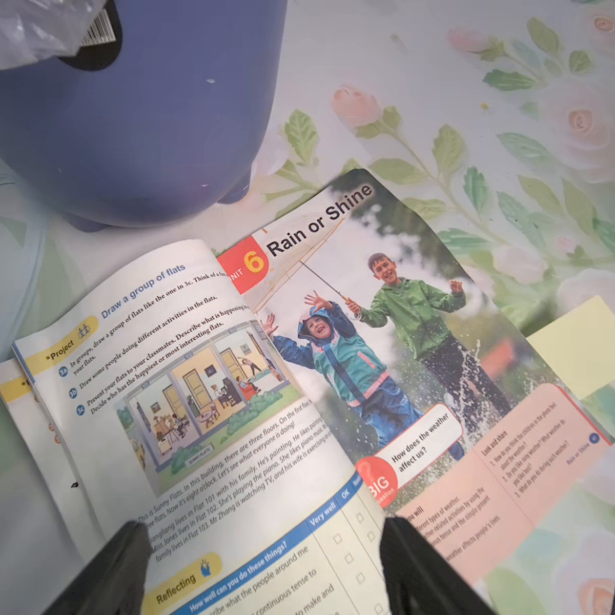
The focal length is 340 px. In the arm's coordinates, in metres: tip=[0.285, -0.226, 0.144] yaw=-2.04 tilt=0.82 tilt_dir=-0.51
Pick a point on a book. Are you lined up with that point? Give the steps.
Book: pixel (281, 391)
Going straight down, the gripper lands at: (258, 482)
Error right in the picture ≈ 0.014 m
Error up in the picture ≈ 0.050 m
Picture right, in the arm's axes = (cos(yaw), sin(yaw)) = (cos(-2.04), sin(-2.04)) = (-0.452, -0.892)
Picture up, in the arm's axes = (-sin(yaw), cos(yaw)) = (0.892, -0.452)
Move = error right × picture right + error up × picture up = 0.014 × (-0.452, -0.892) + 0.050 × (0.892, -0.452) = (0.038, -0.035) m
Goal = tip + move = (0.285, -0.226) + (0.038, -0.035) = (0.323, -0.261) m
Length of the move = √(0.038² + (-0.035)²) = 0.052 m
Lined up (within 0.02 m)? 0.052 ≥ 0.02, so no
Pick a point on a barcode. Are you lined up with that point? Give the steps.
Barcode: pixel (99, 35)
Going straight down, the gripper lands at: (258, 482)
Error right in the picture ≈ -0.062 m
Error up in the picture ≈ 0.150 m
Picture right, in the arm's axes = (cos(yaw), sin(yaw)) = (cos(-2.04), sin(-2.04)) = (-0.452, -0.892)
Picture up, in the arm's axes = (-sin(yaw), cos(yaw)) = (0.892, -0.452)
Move = error right × picture right + error up × picture up = -0.062 × (-0.452, -0.892) + 0.150 × (0.892, -0.452) = (0.162, -0.012) m
Goal = tip + move = (0.285, -0.226) + (0.162, -0.012) = (0.447, -0.238) m
Length of the move = √(0.162² + (-0.012)²) = 0.162 m
Lined up (within 0.02 m)? 0.162 ≥ 0.02, so no
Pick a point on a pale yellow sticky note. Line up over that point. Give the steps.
Pale yellow sticky note: pixel (585, 344)
Going straight down, the gripper lands at: (258, 482)
Error right in the picture ≈ 0.245 m
Error up in the picture ≈ 0.085 m
Picture right, in the arm's axes = (cos(yaw), sin(yaw)) = (cos(-2.04), sin(-2.04)) = (-0.452, -0.892)
Picture up, in the arm's axes = (-sin(yaw), cos(yaw)) = (0.892, -0.452)
Move = error right × picture right + error up × picture up = 0.245 × (-0.452, -0.892) + 0.085 × (0.892, -0.452) = (-0.035, -0.257) m
Goal = tip + move = (0.285, -0.226) + (-0.035, -0.257) = (0.250, -0.483) m
Length of the move = √((-0.035)² + (-0.257)²) = 0.259 m
Lined up to begin with (within 0.02 m)? 0.259 ≥ 0.02, so no
